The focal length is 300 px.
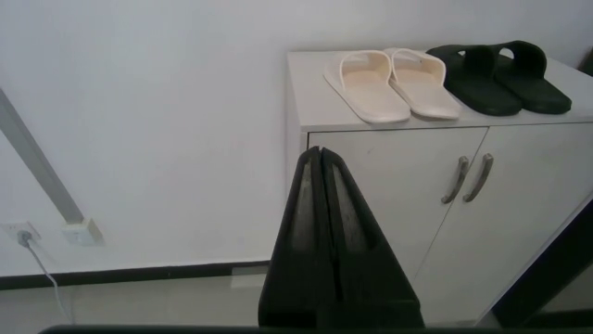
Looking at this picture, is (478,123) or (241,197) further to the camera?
(241,197)

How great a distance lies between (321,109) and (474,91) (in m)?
0.198

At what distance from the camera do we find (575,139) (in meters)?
0.380

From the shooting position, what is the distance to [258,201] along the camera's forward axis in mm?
709

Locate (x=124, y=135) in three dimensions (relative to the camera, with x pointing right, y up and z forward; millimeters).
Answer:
(-328, 63, 570)

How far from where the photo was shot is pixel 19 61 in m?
0.472

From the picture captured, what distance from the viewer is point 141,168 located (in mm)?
619

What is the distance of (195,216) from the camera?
72.3 cm

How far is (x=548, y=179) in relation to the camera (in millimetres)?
417

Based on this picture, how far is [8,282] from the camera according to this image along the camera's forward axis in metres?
0.796

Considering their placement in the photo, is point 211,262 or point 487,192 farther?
point 211,262

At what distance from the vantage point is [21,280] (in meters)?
0.798

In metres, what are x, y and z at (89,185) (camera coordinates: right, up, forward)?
(-0.439, -0.035, 0.630)

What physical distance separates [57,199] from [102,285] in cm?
33.9

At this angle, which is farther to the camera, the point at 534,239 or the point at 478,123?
the point at 534,239

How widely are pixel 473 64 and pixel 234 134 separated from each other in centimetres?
41.8

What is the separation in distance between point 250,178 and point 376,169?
0.357 metres

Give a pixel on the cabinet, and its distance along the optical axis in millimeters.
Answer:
[389, 176], 380 millimeters
